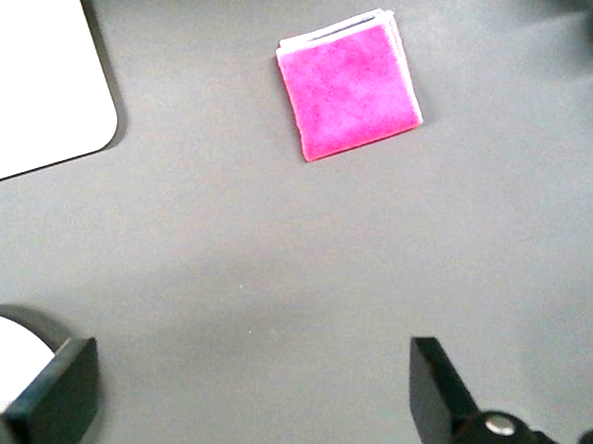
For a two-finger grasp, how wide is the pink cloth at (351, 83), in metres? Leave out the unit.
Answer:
0.118
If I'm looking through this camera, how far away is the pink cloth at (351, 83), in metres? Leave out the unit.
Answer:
0.523
